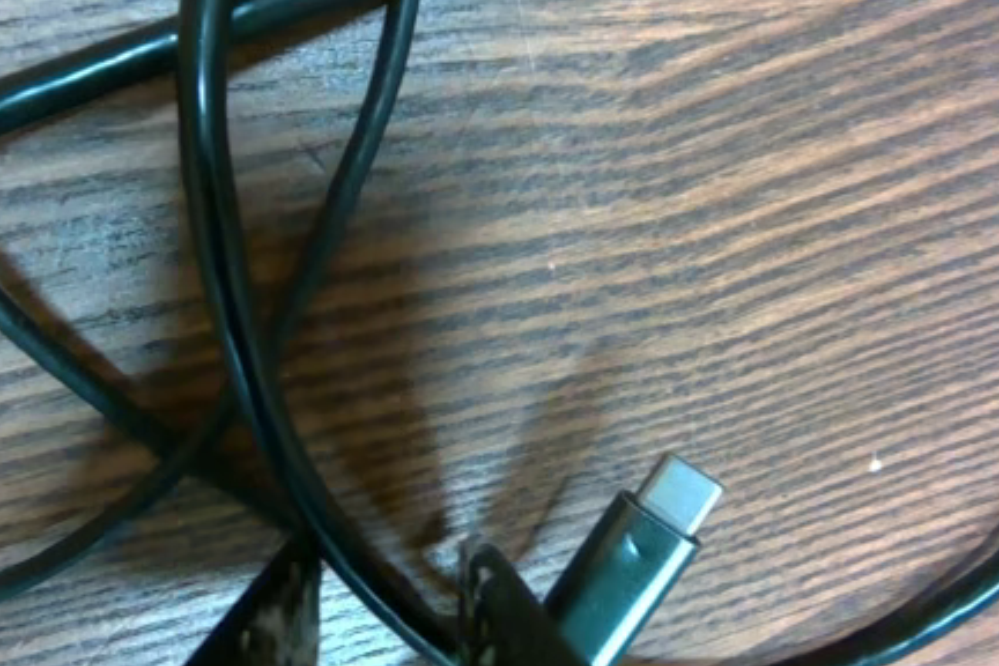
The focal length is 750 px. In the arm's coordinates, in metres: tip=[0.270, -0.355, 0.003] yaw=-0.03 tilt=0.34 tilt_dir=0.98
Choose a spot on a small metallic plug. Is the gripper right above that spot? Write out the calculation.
Small metallic plug: at (634, 556)
Where the gripper would land: (384, 550)
Error right in the picture ≈ 0.026 m
Error up in the picture ≈ 0.008 m
Picture right, in the arm's axes = (cos(yaw), sin(yaw)) = (cos(-0.03), sin(-0.03)) = (1.000, -0.030)
Picture up, in the arm's axes = (-sin(yaw), cos(yaw)) = (0.030, 1.000)
Move = error right × picture right + error up × picture up = 0.026 × (1.000, -0.030) + 0.008 × (0.030, 1.000) = (0.026, 0.007) m
Goal = tip + move = (0.270, -0.355) + (0.026, 0.007) = (0.296, -0.348) m
Length of the move = √(0.026² + 0.007²) = 0.027 m
Lined up (within 0.02 m)? 0.027 ≥ 0.02, so no
